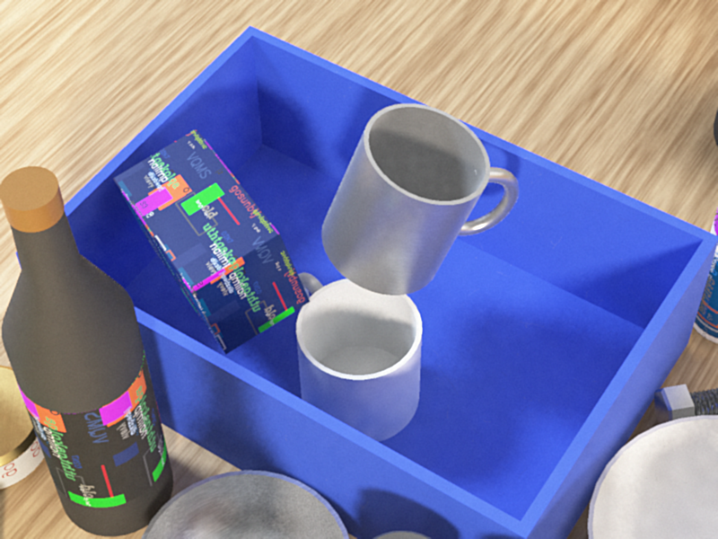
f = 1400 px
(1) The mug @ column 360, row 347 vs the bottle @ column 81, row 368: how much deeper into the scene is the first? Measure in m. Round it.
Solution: ~0.23 metres
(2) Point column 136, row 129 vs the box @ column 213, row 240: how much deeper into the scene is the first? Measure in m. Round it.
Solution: ~0.26 metres
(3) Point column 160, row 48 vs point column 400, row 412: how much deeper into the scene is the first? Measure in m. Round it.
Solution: ~0.26 metres
